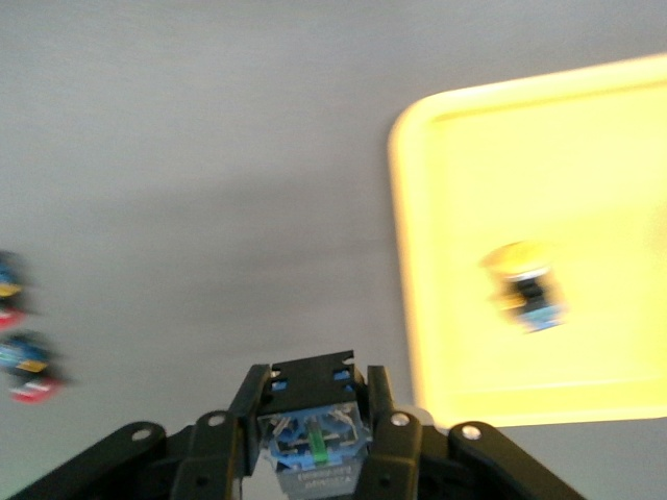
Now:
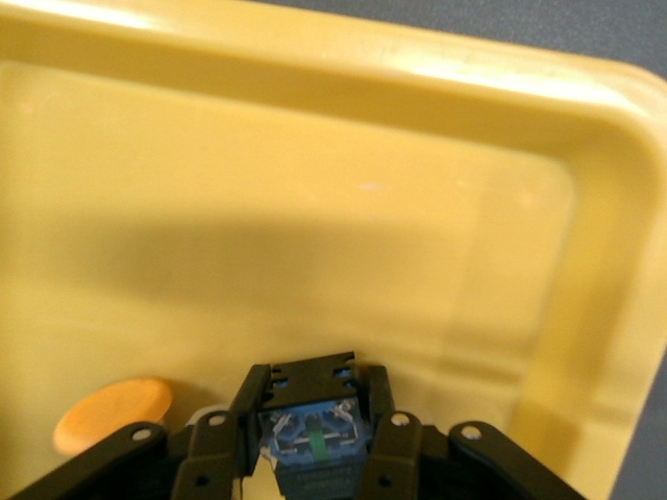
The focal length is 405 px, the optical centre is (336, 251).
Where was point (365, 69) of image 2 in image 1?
[624, 80]
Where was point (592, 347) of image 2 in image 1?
out of view
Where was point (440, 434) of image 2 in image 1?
on the gripper
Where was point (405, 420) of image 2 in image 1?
on the gripper
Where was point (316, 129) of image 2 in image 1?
[583, 106]
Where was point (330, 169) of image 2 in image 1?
[592, 121]
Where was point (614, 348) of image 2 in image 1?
out of view
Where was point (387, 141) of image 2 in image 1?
[618, 100]
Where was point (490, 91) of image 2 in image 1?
out of view
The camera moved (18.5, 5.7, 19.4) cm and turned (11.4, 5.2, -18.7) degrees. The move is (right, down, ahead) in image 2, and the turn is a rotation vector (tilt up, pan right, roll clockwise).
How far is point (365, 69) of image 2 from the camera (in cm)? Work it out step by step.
In image 1: (624, 80)
Lens distortion: small
Without the rotation = (624, 80) rotated by (-11.4, -5.2, 18.7) degrees = (586, 258)
Disparity in x = 586 - 365 = 221 px
Pixels from centre = 586 - 336 = 250 px
Depth = (focal length · move right - pixels from centre · move ahead) / disparity = (405 · 18.5 - 250 · 19.4) / 221 = (7492.5 - 4850) / 221 = 2642.5 / 221 = 12.0 cm
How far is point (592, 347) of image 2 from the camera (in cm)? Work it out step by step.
In image 1: out of view, so can't triangulate
Estimated depth ≈ 13.0 cm
